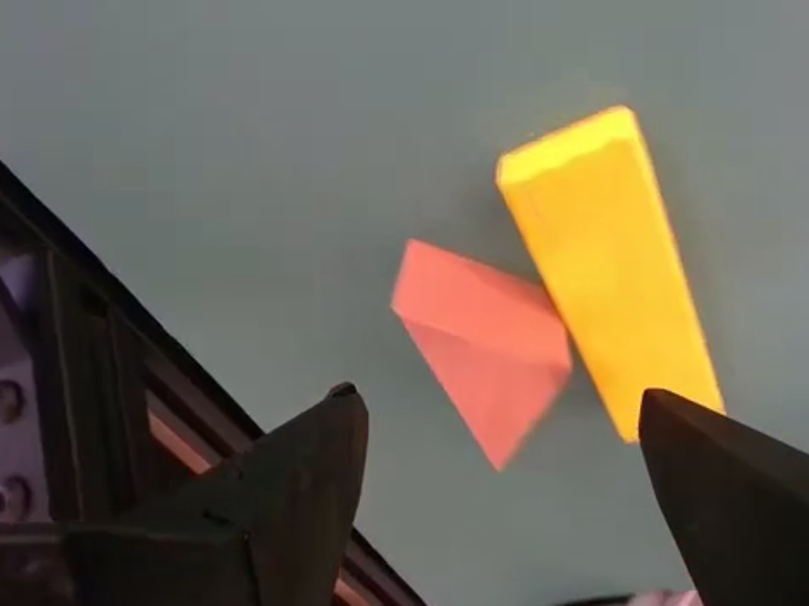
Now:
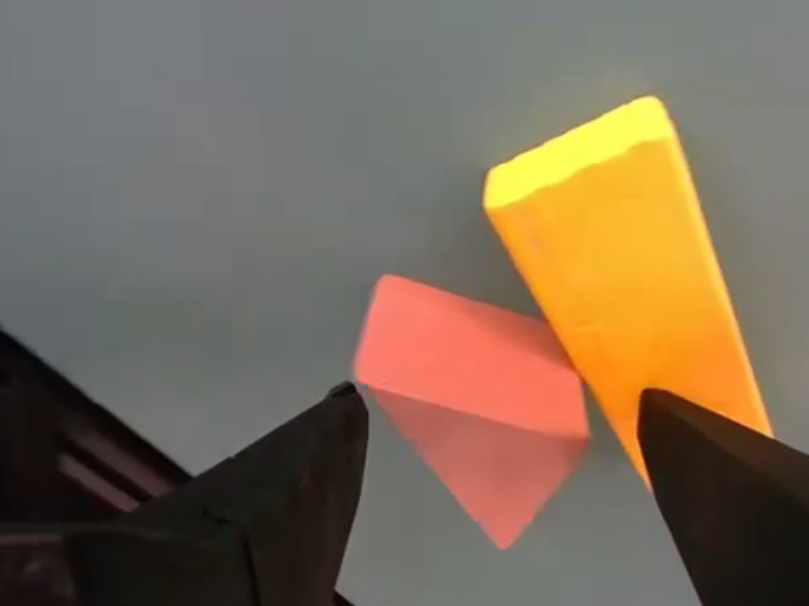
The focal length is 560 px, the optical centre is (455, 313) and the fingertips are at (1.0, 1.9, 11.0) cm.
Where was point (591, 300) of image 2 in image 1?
[579, 267]
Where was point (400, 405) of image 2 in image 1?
[426, 334]
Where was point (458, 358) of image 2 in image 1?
[470, 302]
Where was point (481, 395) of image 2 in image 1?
[487, 329]
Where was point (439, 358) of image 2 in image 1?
[456, 300]
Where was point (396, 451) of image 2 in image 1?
[419, 373]
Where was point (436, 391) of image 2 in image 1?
[454, 326]
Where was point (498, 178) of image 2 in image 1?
[508, 161]
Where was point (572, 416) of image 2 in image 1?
[559, 353]
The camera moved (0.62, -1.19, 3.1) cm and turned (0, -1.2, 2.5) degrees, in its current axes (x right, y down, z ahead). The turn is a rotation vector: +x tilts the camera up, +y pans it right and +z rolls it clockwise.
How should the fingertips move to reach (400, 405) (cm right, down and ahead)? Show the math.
Same point in image 1: (426, 334)
Lens distortion: small
Corrected for the turn = (426, 334) rotated by (0, 1.2, -2.5) degrees = (439, 335)
Shift in y = 335 − 405 = -70 px
Pixels from centre = 335 − 313 = 22 px
Depth = (focal length × move down − pixels from centre × move ahead) / shift = (560 × (-1.19) − 22 × 3.1) / (-70) = (-666.4 − 68.2) / (-70) = -734.6 / (-70) = 10.5 cm
Right of the camera = (x − centre x) × depth / focal length = (400 − 455) × 10.5 / 560 = -1.0 cm
Down from the camera = (y − centre y) × depth / focal length = (405 − 313) × 10.5 / 560 = 1.7 cm
From the fingertips = (right, down, depth) − fingertips = (-1.0, 1.7, 10.5) − (1.0, 1.9, 11.0) = (-2.0, -0.2, -0.5) cm
Between the fingers? maybe
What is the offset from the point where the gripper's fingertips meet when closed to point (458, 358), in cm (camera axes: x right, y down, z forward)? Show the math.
Same point in image 1: (470, 302)
Lens distortion: small
Corrected for the turn = (470, 302) rotated by (0, 1.2, -2.5) degrees = (481, 301)
Shift in y = 301 − 358 = -57 px
Pixels from centre = 301 − 313 = -12 px
Depth = (focal length × move down − pixels from centre × move ahead) / shift = (560 × (-1.19) − (-12) × 3.1) / (-57) = (-666.4 − (-37.2)) / (-57) = -629.2 / (-57) = 11.0 cm
Right of the camera = (x − centre x) × depth / focal length = (458 − 455) × 11.0 / 560 = 0.1 cm
Down from the camera = (y − centre y) × depth / focal length = (358 − 313) × 11.0 / 560 = 0.9 cm
From the fingertips = (right, down, depth) − fingertips = (0.1, 0.9, 11.0) − (1.0, 1.9, 11.0) = (-0.9, -1.0, 0.0) cm
Between the fingers? yes
